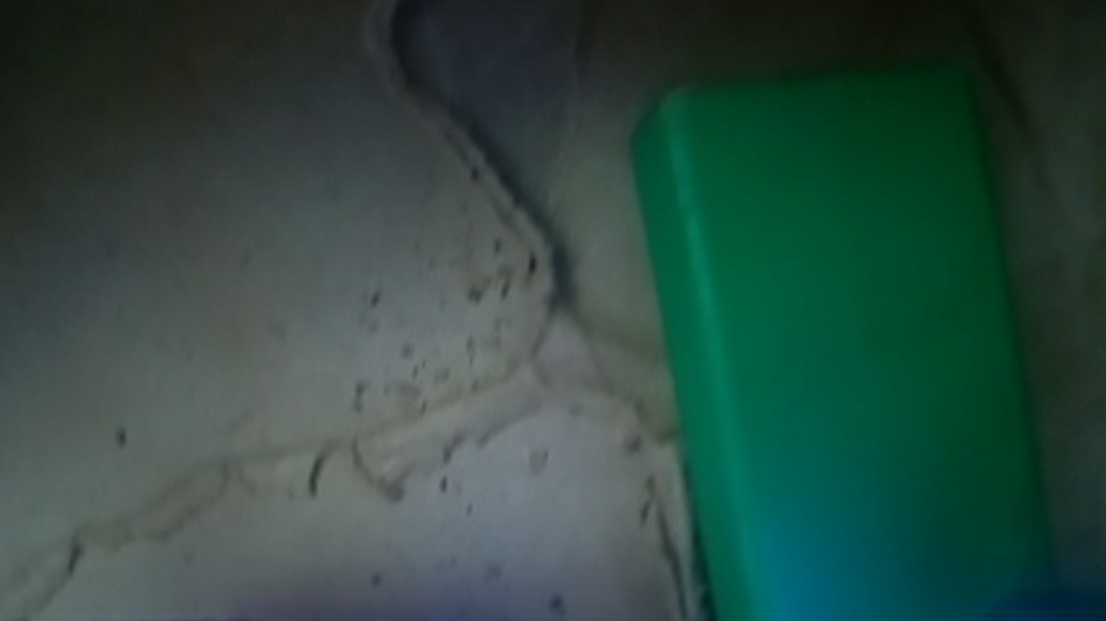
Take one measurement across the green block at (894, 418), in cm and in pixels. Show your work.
Real size ≈ 3.1 cm
Opposite edges: (687, 455), (1026, 396)
Apparent size = √((1026 − 687)² + (455 − 396)²) = 344 px
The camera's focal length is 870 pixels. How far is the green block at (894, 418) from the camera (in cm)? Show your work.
Distance = focal length × real size ÷ apparent size = 870 × 3.1 ÷ 344 = 7.8 cm
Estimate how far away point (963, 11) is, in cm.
9.7
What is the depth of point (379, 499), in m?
0.093
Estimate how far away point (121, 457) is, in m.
0.093
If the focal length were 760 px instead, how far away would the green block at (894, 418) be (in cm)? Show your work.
Distance = focal length × real size ÷ apparent size = 760 × 3.1 ÷ 344 = 6.8 cm
